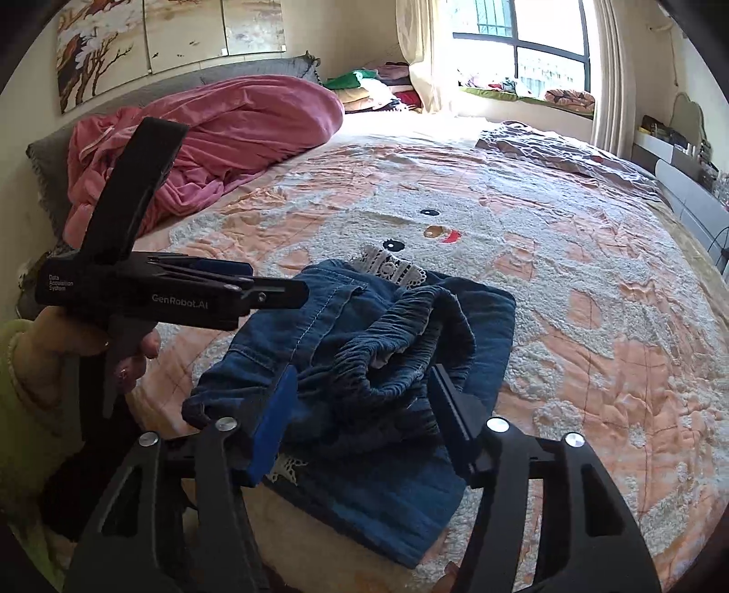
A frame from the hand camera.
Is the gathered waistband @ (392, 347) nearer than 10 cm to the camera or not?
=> no
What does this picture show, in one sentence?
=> A crumpled blue denim garment lies on a peach-and-white bedspread in a bright bedroom, with black gripper jaws in front of it and a hand holding another black gripper device on the left.
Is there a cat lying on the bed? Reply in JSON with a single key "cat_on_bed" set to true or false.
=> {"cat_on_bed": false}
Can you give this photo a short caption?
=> Grippers over denim on a bed
